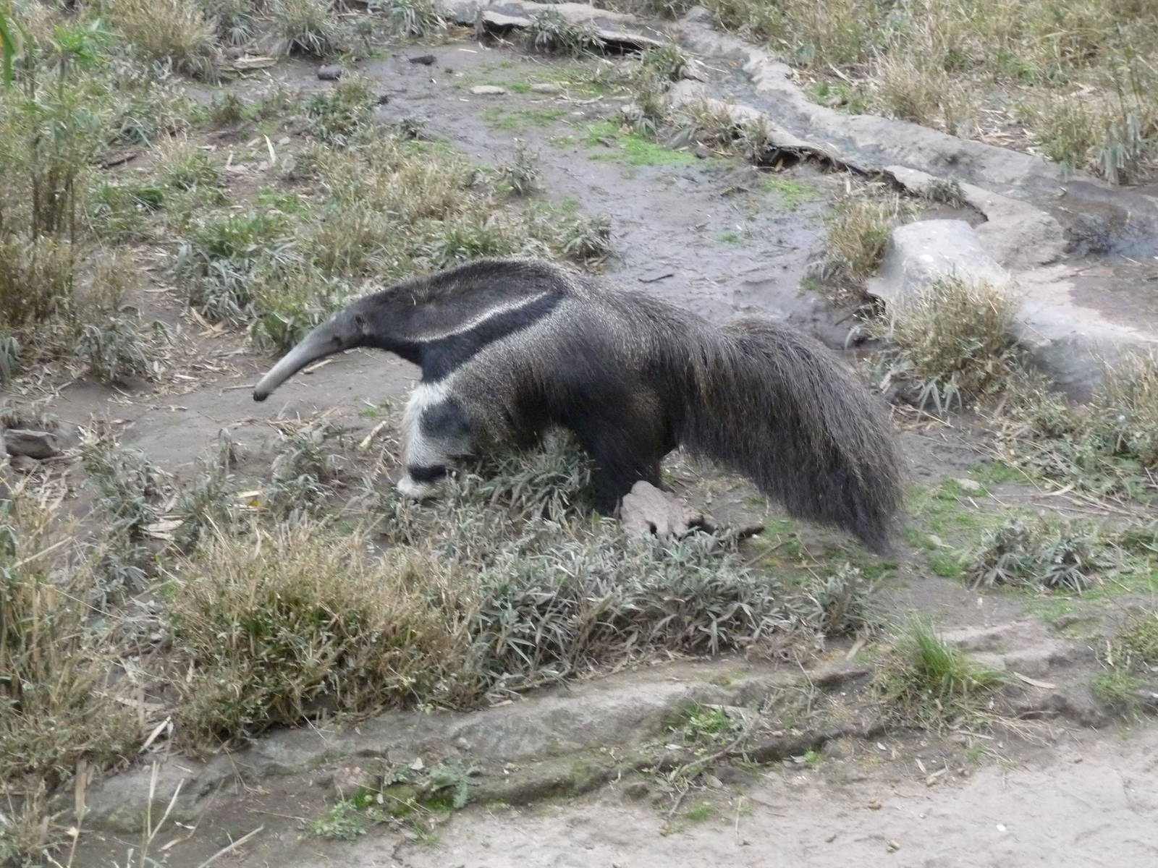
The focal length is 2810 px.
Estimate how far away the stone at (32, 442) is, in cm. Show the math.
Endpoints: (4, 440), (59, 447)
Real size ≈ 14.7 cm
Apparent size = √((59 - 4)² + (447 - 440)²) = 55 px
Distance from the camera = focal length · real size / apparent size = 2810 · 14.7 / 55 = 751.0 cm
